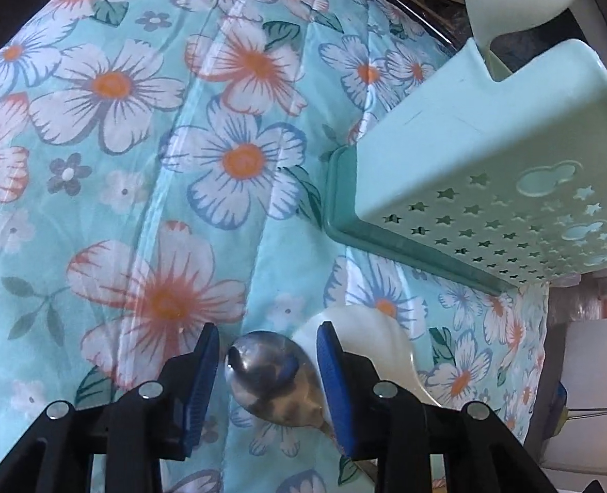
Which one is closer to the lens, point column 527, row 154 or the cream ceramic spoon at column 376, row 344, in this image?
Point column 527, row 154
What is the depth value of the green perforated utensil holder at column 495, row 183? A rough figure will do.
Approximately 10cm
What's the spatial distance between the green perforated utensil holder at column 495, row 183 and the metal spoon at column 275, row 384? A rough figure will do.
Approximately 12cm
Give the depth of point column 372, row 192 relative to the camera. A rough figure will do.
Approximately 14cm
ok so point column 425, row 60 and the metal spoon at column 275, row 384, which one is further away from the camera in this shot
Point column 425, row 60
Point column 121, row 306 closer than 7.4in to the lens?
Yes
